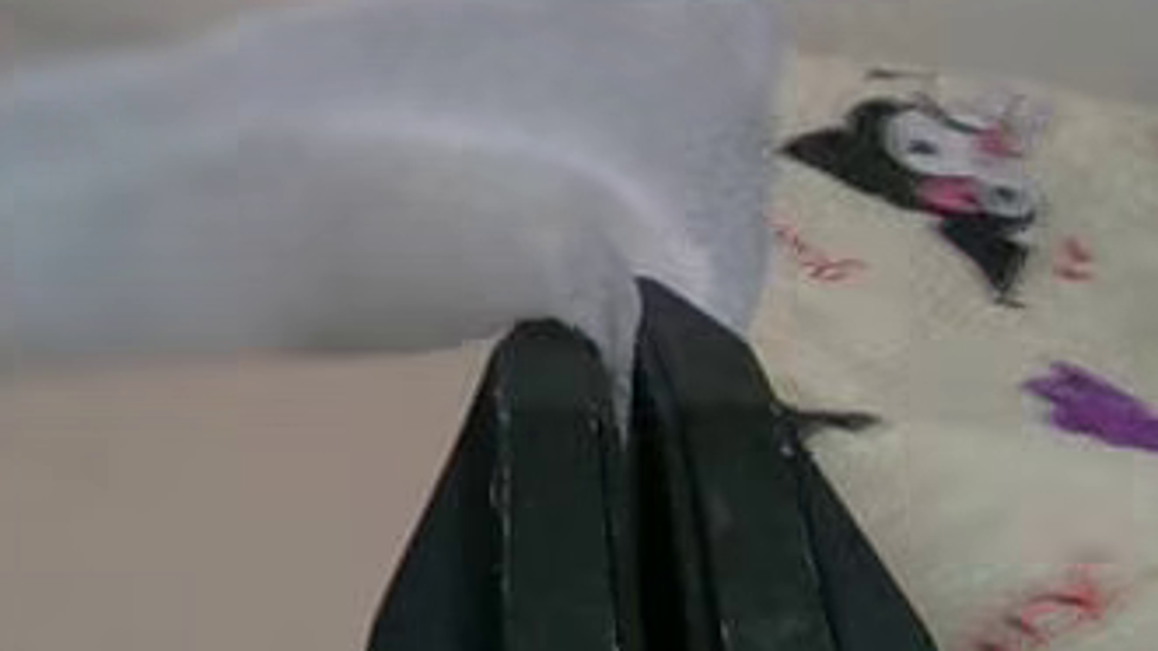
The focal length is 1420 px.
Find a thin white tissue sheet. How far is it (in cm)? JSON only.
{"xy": [404, 169], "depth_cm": 12.6}
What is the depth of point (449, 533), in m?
0.08
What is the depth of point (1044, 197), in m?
0.99
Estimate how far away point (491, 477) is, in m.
0.08
